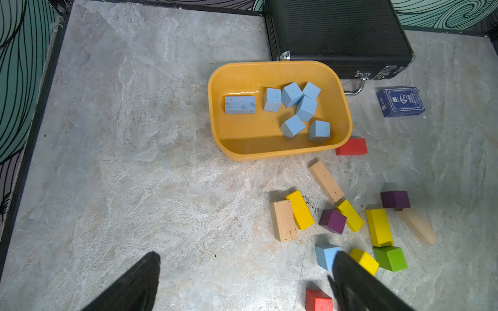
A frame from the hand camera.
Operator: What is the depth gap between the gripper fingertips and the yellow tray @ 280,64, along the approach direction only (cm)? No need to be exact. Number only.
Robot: 30
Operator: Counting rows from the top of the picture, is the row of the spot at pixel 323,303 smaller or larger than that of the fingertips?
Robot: larger
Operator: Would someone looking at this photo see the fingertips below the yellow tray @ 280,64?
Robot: yes
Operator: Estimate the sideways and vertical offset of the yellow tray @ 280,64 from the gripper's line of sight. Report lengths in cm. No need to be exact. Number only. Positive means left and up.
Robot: (-6, +9)
